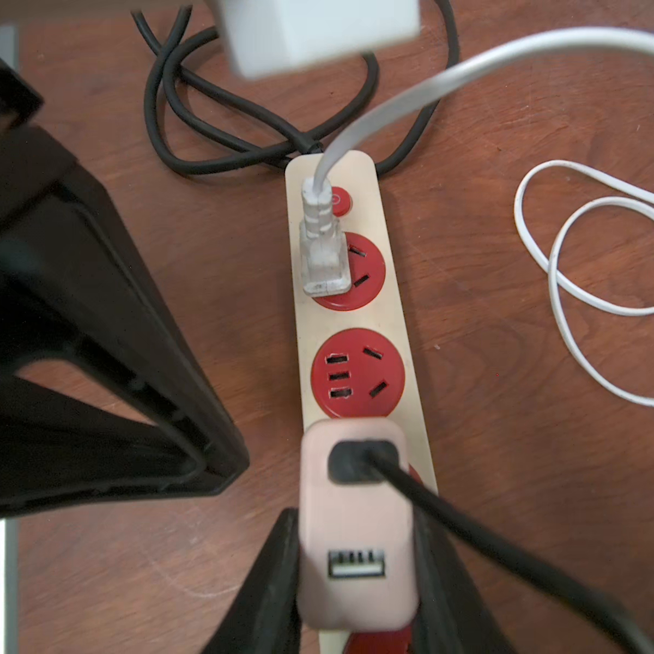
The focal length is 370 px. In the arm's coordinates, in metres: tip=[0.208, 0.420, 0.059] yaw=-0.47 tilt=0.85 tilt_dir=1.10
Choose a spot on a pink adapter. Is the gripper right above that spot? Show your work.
Pink adapter: pixel (355, 509)
Going straight down, the gripper lands at: (361, 530)
Offset right in the picture ≈ -0.001 m
Offset up in the picture ≈ 0.006 m
Picture right, in the arm's axes = (cos(yaw), sin(yaw)) = (cos(-0.47), sin(-0.47)) = (0.892, -0.453)
Picture up, in the arm's axes = (-sin(yaw), cos(yaw)) = (0.453, 0.892)
Move = offset right · picture right + offset up · picture up = -0.001 · (0.892, -0.453) + 0.006 · (0.453, 0.892) = (0.002, 0.006) m
New position = tip + move = (0.208, 0.420) + (0.002, 0.006) = (0.210, 0.426) m
Distance to move = √(0.002² + 0.006²) = 0.006 m
Lined up (within 0.02 m)? 0.006 < 0.02, so yes
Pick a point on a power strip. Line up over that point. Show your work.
Power strip: pixel (355, 320)
Going straight down, the gripper lands at: (361, 530)
Offset right in the picture ≈ -0.002 m
Offset up in the picture ≈ 0.068 m
Picture right, in the arm's axes = (cos(yaw), sin(yaw)) = (cos(-0.47), sin(-0.47)) = (0.892, -0.453)
Picture up, in the arm's axes = (-sin(yaw), cos(yaw)) = (0.453, 0.892)
Move = offset right · picture right + offset up · picture up = -0.002 · (0.892, -0.453) + 0.068 · (0.453, 0.892) = (0.029, 0.062) m
New position = tip + move = (0.208, 0.420) + (0.029, 0.062) = (0.237, 0.482) m
Distance to move = √(0.029² + 0.062²) = 0.068 m
Lined up before the move (within 0.02 m)? 0.068 ≥ 0.02, so no
